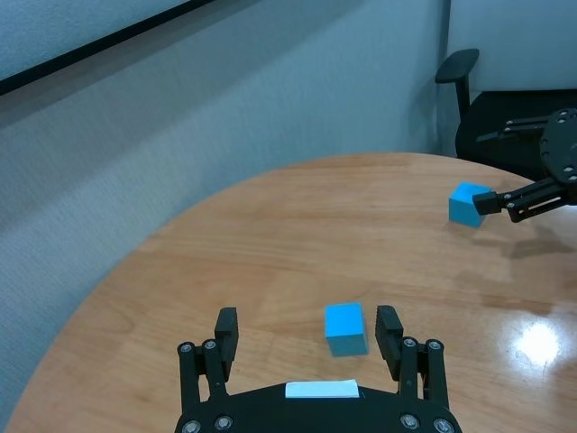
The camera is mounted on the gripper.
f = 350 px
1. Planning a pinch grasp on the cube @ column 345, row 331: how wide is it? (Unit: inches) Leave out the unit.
1.2
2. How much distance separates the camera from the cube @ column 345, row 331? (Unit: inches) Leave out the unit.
10.9
